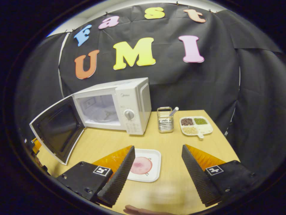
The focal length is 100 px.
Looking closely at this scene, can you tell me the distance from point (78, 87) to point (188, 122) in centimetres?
98.8

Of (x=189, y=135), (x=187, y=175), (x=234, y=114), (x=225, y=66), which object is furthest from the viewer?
(x=234, y=114)

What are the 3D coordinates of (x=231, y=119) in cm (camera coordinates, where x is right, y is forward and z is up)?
(84.4, 61.9, -12.7)

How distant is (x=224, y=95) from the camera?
1.853 ft

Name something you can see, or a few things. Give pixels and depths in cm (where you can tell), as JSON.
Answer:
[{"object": "white tray", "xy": [154, 167], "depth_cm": 24.8}, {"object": "wire basket", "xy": [165, 119]}, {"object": "wooden table", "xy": [168, 141], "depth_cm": 36.8}]

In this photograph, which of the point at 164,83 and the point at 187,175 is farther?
the point at 164,83

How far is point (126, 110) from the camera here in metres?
0.374

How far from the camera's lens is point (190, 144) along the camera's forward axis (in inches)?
12.56

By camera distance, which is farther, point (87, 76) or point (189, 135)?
point (87, 76)

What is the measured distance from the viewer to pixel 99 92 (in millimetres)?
387

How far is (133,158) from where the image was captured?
0.125 metres

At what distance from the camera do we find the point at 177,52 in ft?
1.847

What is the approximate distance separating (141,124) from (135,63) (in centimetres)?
55.2

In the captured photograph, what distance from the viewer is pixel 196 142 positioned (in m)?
0.318

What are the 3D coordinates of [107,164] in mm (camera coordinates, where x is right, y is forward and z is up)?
(-43, 85, -72)

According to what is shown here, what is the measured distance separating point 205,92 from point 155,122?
1.560ft

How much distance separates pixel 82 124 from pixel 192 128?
25.03 inches

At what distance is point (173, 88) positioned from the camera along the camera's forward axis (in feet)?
2.235
